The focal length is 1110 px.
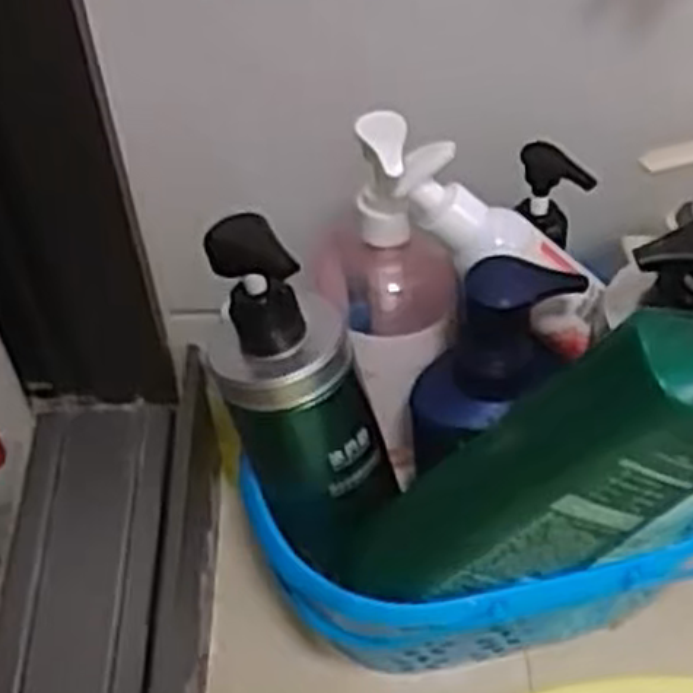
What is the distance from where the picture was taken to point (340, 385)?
505 mm

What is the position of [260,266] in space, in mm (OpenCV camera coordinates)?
(-34, -33, 464)

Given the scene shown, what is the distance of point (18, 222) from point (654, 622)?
41.5cm

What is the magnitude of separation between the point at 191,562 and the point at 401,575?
7.79 inches

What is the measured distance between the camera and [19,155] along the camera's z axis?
0.575m

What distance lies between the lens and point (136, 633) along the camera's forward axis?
642mm

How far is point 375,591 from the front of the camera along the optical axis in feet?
1.649

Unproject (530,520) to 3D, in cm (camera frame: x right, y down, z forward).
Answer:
(7.7, 7.3, 45.8)

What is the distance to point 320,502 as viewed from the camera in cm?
53.0

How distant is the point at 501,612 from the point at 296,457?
119mm

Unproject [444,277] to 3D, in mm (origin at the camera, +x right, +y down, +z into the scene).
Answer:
(48, -33, 541)

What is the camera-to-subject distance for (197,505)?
67.8cm

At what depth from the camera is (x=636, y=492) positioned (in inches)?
17.57

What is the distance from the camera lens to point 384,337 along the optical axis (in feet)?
1.738

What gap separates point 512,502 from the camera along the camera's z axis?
0.464 metres

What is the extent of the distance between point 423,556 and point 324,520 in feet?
0.186
